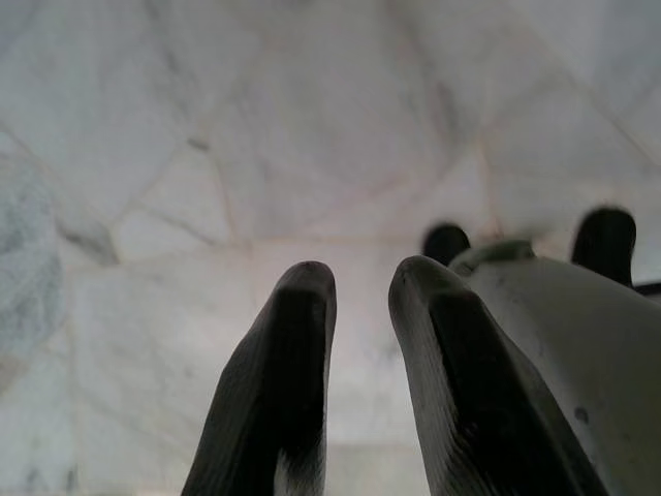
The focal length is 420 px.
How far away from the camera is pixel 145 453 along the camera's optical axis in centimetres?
71.6

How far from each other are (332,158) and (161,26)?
0.333 m

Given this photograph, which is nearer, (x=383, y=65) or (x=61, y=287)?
(x=383, y=65)

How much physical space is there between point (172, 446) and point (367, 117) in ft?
2.052

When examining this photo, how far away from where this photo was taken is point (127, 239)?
0.681 m

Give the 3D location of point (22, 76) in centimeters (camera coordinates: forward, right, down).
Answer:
(69.8, -51.8, -28.0)

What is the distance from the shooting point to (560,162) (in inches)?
23.70

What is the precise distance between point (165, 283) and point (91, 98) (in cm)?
31.9

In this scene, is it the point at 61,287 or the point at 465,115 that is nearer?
the point at 465,115

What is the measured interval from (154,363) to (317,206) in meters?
0.378

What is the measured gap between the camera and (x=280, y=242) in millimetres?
653

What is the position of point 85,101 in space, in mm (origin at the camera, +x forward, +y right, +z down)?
(673, -399, -231)

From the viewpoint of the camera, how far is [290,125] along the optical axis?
633 millimetres

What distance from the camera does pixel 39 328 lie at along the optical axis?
2.368 ft

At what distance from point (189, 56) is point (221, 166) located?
0.174 m

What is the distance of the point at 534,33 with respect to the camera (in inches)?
23.29

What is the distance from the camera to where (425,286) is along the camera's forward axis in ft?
0.260

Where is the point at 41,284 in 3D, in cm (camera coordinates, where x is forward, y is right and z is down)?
(71.2, -49.7, 6.7)

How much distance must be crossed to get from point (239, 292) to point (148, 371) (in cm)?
21.2

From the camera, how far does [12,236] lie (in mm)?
710
